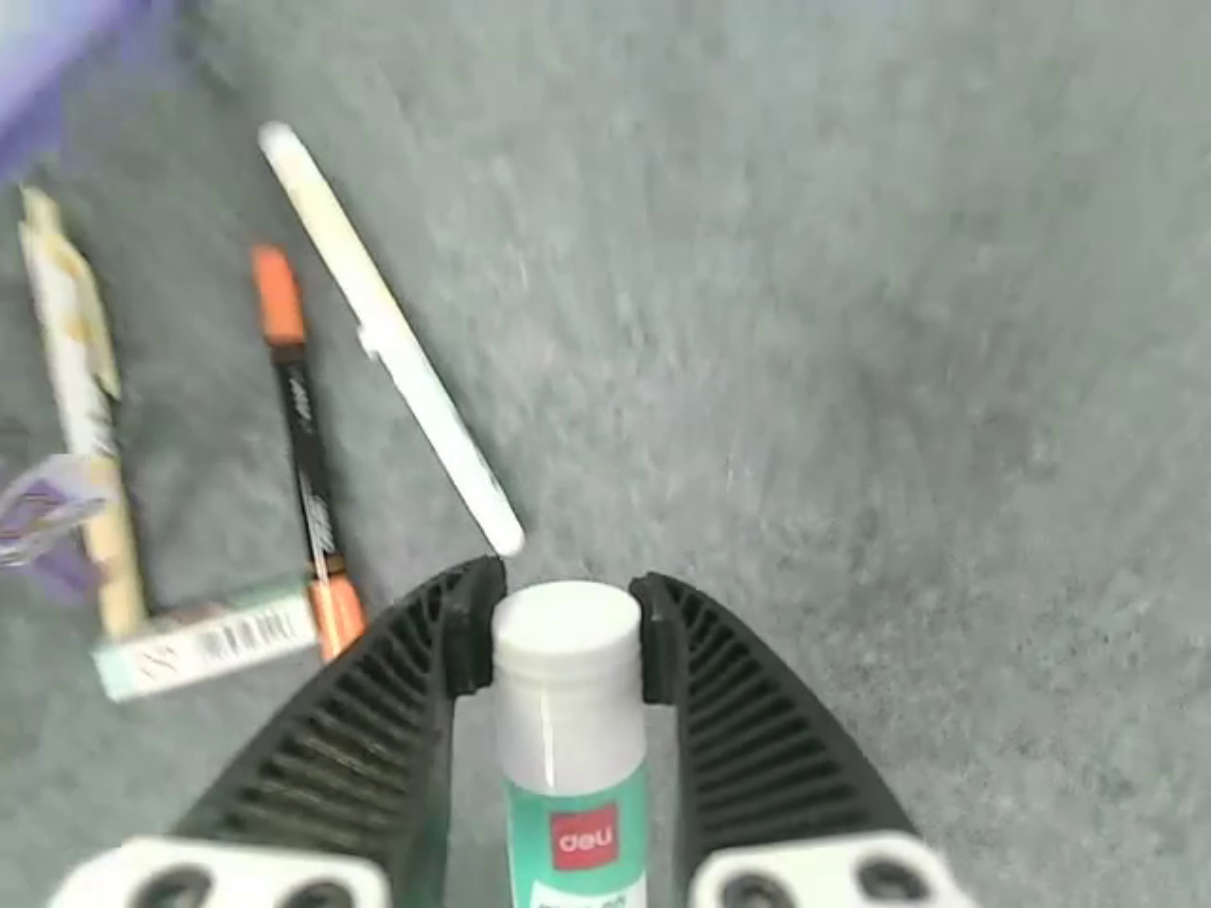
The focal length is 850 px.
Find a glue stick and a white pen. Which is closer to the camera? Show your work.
Glue stick: at (570, 740), depth ≈ 11.6 cm
White pen: at (388, 341), depth ≈ 26.6 cm
Compare the depths: 11.6 < 26.6
Closer to the camera: glue stick
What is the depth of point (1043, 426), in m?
0.307
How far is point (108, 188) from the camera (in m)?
0.261
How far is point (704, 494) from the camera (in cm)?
29.1
